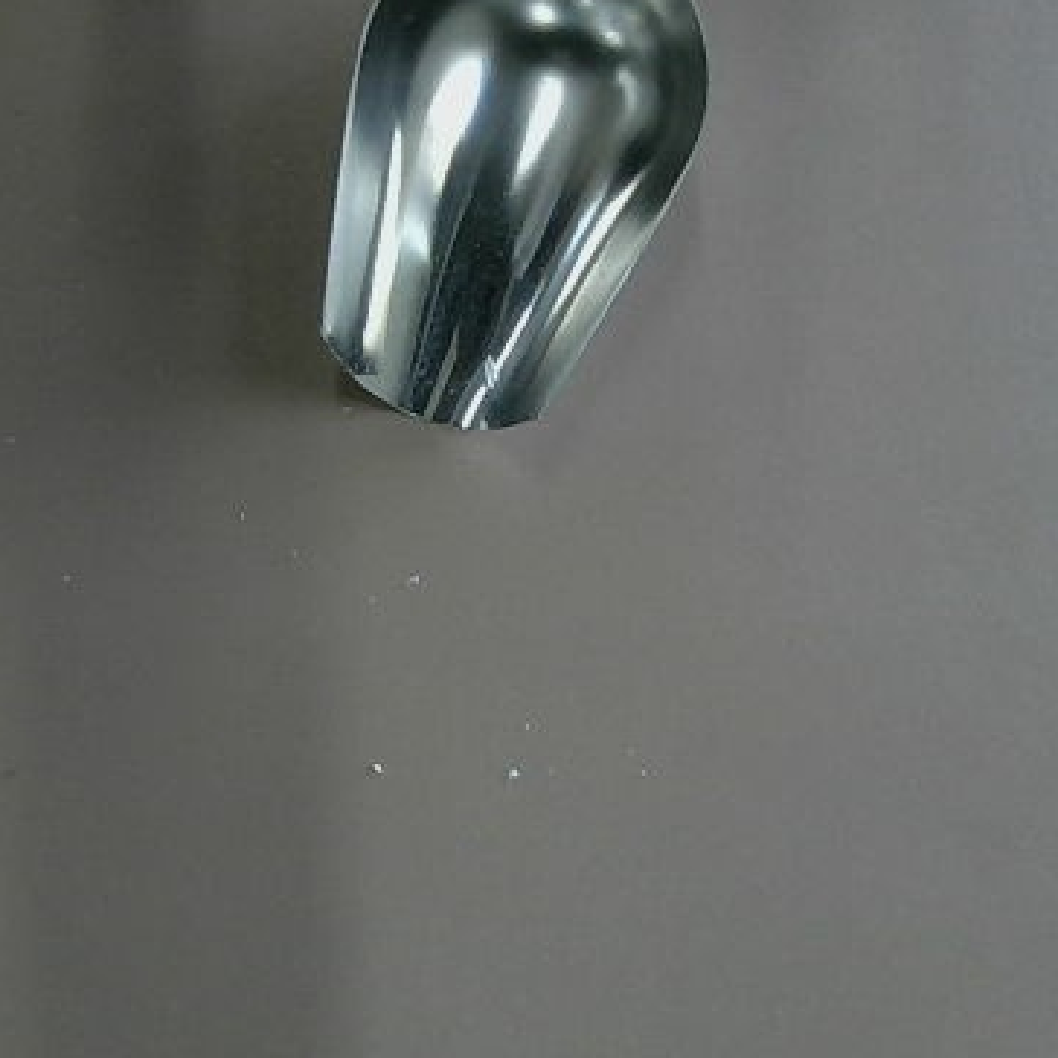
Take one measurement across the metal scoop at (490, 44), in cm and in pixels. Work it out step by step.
Physical span ≈ 9.5 cm
Edges: (364, 26), (706, 75)
Apparent span = √((706 - 364)² + (75 - 26)²) = 345 px
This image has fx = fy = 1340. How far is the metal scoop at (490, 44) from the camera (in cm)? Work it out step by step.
Distance from the camera = focal length · physical span / apparent span = 1340 · 9.5 / 345 = 36.9 cm
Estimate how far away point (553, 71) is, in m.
0.381
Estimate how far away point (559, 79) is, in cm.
38.2
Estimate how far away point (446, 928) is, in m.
0.388
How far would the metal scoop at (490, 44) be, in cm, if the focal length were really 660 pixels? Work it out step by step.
Distance from the camera = focal length · physical span / apparent span = 660 · 9.5 / 345 = 18.2 cm
